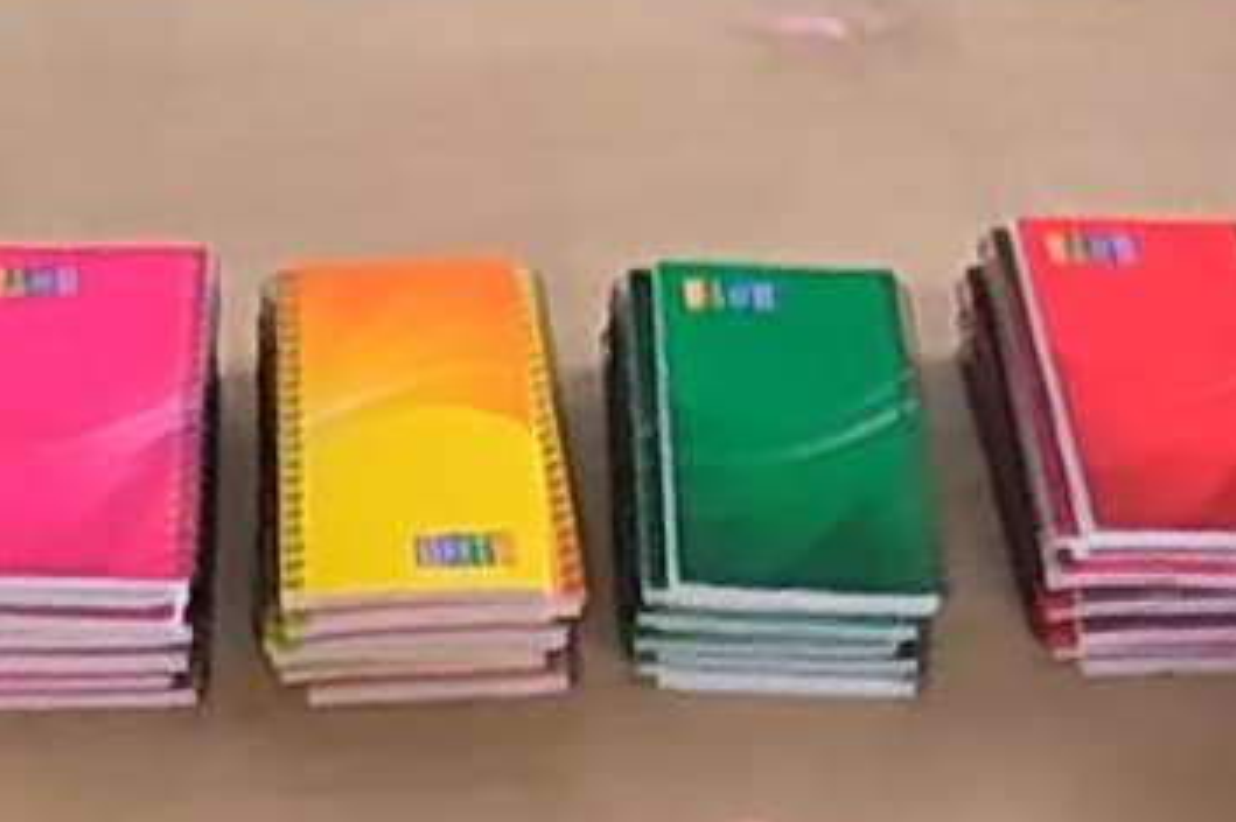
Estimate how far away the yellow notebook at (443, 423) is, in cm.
70.3
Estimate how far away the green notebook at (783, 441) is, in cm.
71.1
